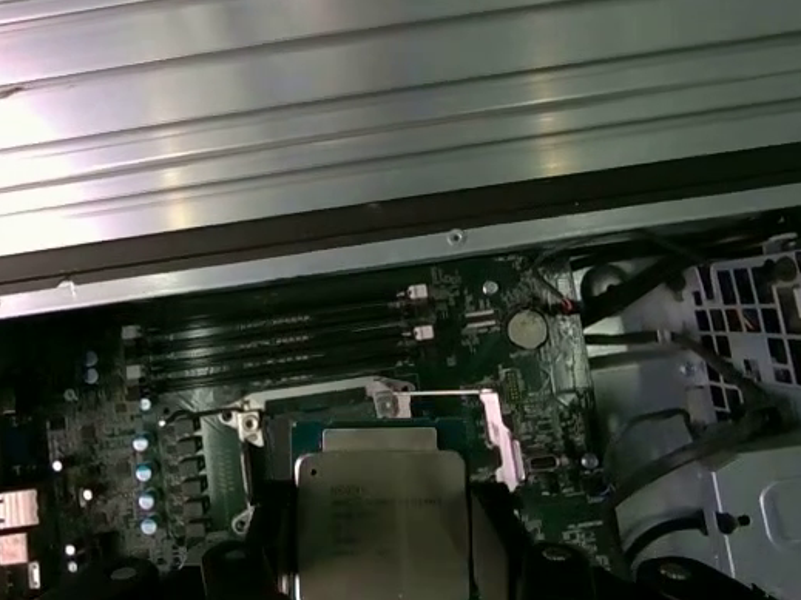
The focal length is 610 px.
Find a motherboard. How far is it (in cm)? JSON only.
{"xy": [190, 400], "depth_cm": 32.1}
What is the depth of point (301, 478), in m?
0.15
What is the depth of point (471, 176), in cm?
36.0
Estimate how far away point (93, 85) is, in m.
0.37
